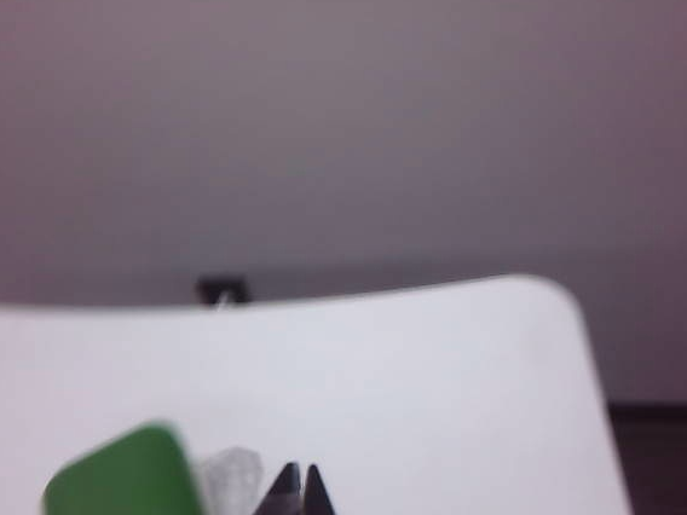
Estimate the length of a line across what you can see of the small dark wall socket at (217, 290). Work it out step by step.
True size: about 9.6 cm
Endpoints: (196, 290), (247, 290)
Size in the image = 247 - 196 = 51 px
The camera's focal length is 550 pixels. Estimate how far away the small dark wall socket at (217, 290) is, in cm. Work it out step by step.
Depth = focal length * true size / size in the image = 550 * 9.6 / 51 = 103.5 cm
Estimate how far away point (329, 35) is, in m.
0.65
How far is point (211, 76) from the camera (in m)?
0.71
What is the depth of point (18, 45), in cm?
71.5
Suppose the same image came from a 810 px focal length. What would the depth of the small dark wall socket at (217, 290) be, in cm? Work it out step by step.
Depth = focal length * true size / size in the image = 810 * 9.6 / 51 = 152.5 cm
